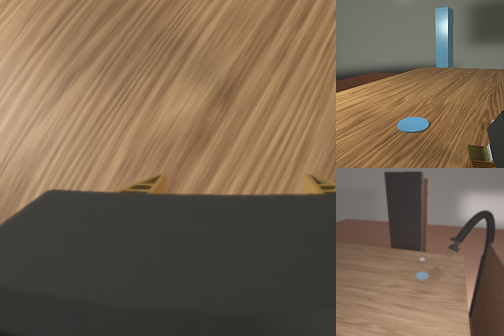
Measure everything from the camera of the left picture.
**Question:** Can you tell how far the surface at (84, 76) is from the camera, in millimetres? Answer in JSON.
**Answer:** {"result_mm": 277}

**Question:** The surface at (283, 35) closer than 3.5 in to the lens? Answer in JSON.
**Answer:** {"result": false}

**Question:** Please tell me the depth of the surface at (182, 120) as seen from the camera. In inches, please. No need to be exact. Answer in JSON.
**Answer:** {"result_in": 9}

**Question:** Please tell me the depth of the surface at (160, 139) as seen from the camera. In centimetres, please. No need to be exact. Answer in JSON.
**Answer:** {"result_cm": 23}

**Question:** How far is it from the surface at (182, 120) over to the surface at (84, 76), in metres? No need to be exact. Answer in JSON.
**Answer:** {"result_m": 0.11}

